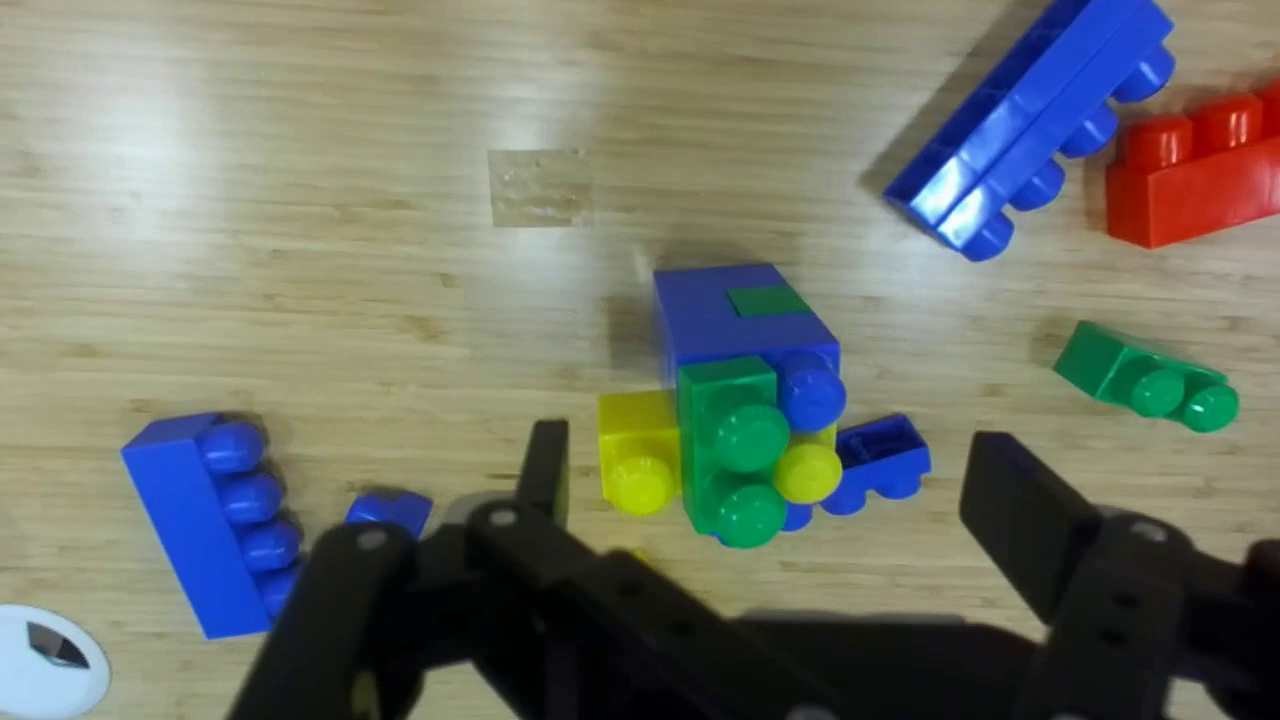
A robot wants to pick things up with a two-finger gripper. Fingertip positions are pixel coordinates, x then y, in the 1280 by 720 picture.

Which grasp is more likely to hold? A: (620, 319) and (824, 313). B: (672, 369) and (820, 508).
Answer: B

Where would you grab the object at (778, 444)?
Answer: [[639, 434], [882, 426]]

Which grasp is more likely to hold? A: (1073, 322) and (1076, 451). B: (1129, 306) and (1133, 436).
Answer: B

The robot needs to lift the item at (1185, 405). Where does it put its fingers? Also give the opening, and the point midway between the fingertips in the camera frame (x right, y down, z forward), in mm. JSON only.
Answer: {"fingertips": [[1118, 419], [1174, 332]], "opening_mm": 51, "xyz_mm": [260, 7, 378]}

